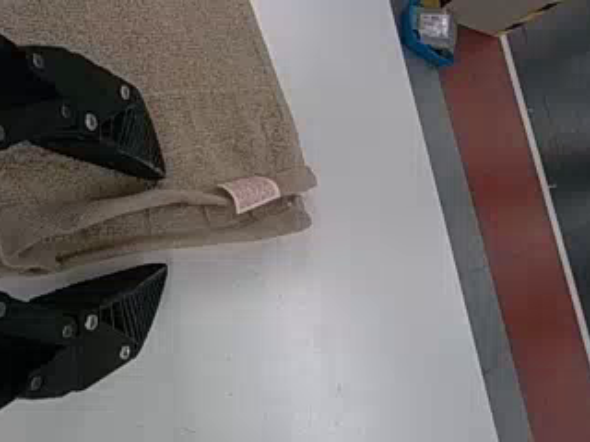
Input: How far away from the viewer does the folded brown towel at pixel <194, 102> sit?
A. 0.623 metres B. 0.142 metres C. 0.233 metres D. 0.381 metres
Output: C
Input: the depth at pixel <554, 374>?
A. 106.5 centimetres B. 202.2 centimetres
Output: B
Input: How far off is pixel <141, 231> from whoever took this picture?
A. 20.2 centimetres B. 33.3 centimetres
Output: A
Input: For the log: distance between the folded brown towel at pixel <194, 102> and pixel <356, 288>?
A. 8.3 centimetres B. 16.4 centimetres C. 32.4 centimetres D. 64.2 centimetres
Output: B
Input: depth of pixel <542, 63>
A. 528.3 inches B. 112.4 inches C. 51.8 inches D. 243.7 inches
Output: B
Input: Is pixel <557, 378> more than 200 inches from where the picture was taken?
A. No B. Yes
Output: A
